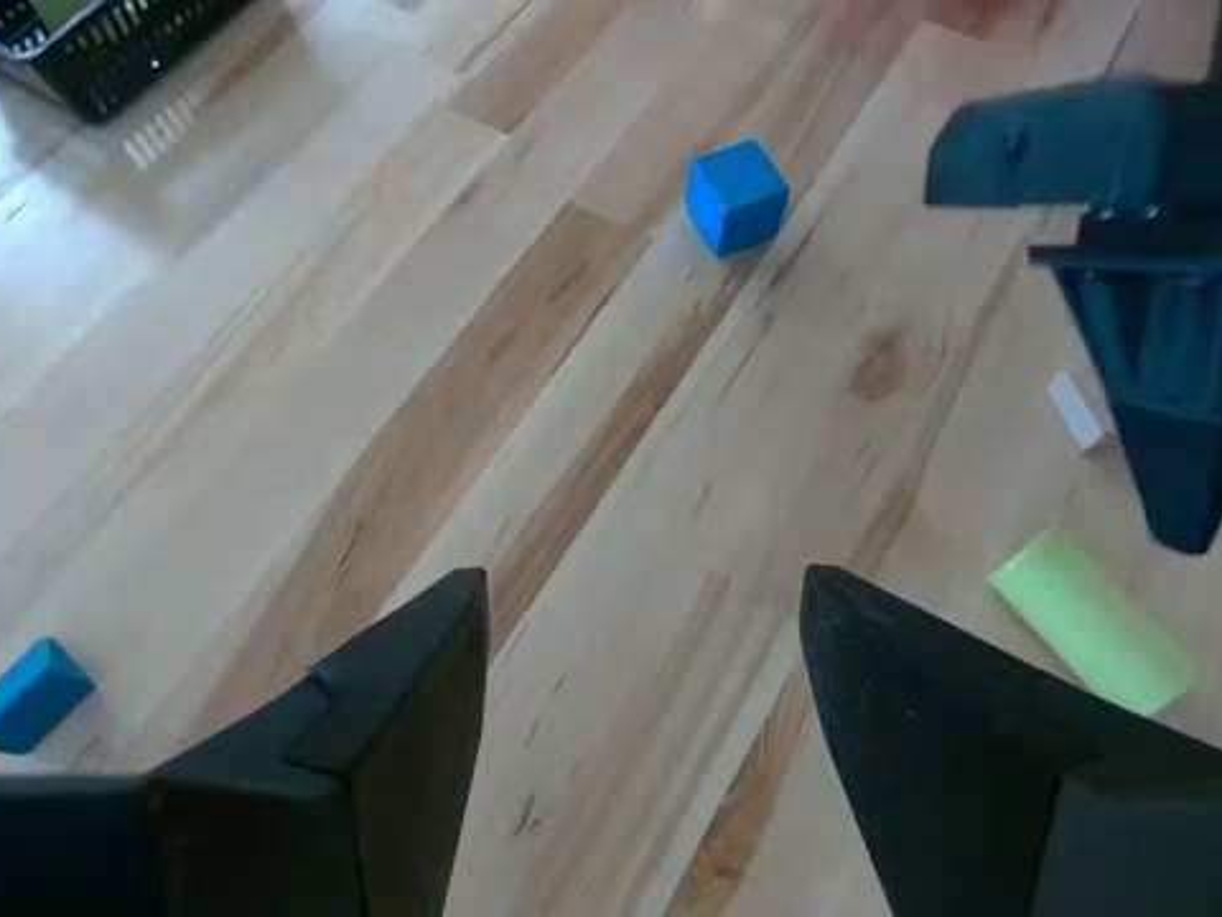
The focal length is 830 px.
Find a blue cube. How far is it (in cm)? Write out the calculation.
Position in the image: (734, 194)
Opposite edges: (721, 149), (754, 248)
Apparent size = √((754 - 721)² + (248 - 149)²) = 104 px
True size ≈ 4.3 cm
Distance from the camera = focal length · true size / apparent size = 830 · 4.3 / 104 = 34.3 cm
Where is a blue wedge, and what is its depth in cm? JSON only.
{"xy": [29, 694], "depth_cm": 26.3}
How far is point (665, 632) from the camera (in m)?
0.290
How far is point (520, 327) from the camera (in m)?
0.343
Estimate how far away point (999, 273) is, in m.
0.350
